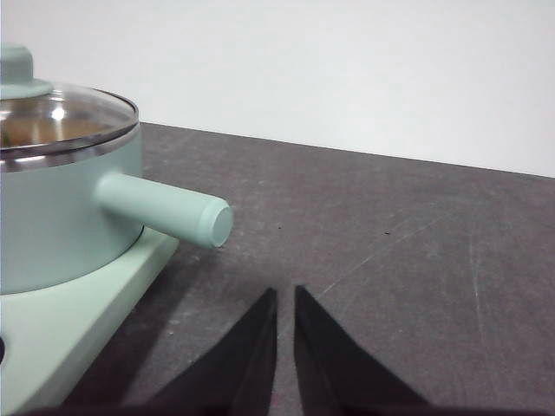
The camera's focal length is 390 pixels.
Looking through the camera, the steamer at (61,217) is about 23 cm away.
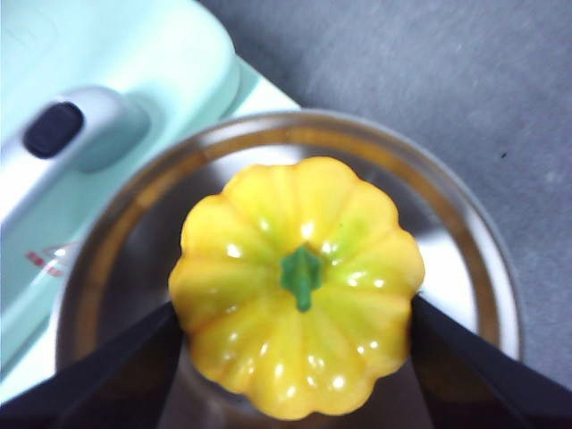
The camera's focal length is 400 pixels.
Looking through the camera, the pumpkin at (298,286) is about 10 cm away.
